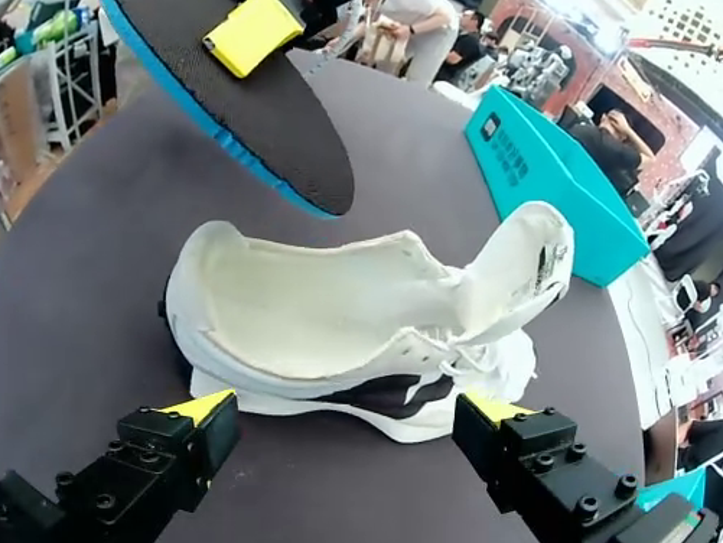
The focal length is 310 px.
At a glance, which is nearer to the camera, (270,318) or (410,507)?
(270,318)

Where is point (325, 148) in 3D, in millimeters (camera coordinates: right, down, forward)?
(-15, -53, 123)

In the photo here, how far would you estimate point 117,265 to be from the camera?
8.04 inches

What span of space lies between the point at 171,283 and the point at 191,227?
0.16 metres

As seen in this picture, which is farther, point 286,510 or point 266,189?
point 266,189

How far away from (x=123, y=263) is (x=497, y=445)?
0.29 metres

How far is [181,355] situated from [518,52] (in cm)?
539.8

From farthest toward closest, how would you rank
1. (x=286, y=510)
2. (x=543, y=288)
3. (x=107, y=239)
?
(x=107, y=239) → (x=286, y=510) → (x=543, y=288)

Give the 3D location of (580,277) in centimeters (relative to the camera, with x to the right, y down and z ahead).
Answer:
(40.6, 0.7, 45.6)

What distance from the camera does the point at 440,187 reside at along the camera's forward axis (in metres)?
0.43

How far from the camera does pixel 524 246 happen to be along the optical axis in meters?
0.14

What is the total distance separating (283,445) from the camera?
0.591 feet

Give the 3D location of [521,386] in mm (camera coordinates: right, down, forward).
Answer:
(133, 92, 212)

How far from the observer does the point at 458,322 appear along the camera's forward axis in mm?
173

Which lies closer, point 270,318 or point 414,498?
point 270,318

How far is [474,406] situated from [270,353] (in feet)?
0.33

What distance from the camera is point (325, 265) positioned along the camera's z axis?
0.17 metres

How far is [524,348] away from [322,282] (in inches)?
7.14

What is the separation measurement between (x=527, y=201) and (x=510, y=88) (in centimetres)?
483.8

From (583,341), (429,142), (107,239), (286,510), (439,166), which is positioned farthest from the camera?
(429,142)

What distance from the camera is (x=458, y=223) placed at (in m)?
0.39

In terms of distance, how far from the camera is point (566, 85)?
3.48 m

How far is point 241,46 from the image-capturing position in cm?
7.5
